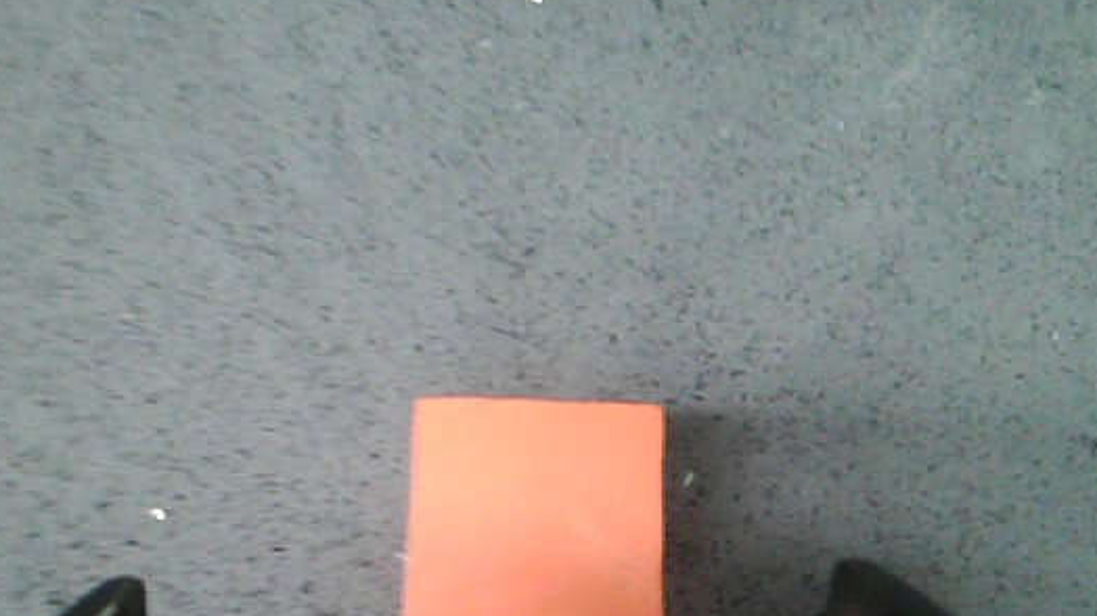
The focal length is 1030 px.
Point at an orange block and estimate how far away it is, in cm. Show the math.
Pixel: (536, 503)
Opposite edges: (408, 539), (661, 548)
Size in pixels = sqrt((661 - 408)^2 + (548 - 539)^2) = 253 px
True size ≈ 5.7 cm
Depth = focal length * true size / size in pixels = 1030 * 5.7 / 253 = 23.2 cm
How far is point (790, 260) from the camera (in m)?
0.328
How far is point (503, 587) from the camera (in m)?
0.230
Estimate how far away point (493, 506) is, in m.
0.237
